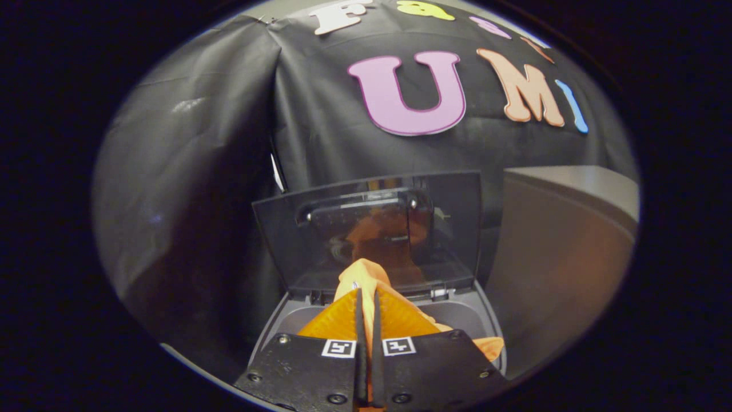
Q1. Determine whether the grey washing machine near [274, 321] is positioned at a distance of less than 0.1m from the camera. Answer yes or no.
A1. no

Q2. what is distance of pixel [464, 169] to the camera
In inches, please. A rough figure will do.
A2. around 18in

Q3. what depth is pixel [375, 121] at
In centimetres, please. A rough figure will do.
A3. around 45cm

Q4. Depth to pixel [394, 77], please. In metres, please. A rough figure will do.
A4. around 0.37m

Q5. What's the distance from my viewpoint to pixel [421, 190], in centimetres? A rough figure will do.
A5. around 24cm

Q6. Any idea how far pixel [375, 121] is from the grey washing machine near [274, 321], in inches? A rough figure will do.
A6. around 23in

